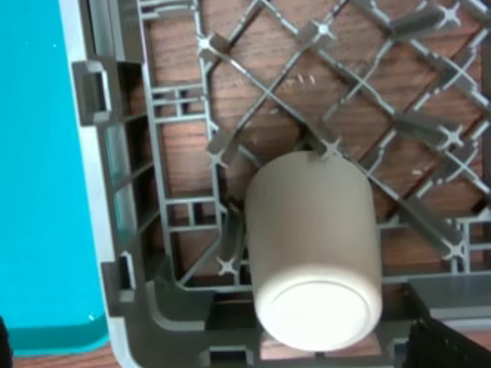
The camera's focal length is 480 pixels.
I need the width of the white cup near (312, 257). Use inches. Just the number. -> 2.4
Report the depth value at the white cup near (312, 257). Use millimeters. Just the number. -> 208
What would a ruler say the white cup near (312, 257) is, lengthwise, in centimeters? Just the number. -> 10.0
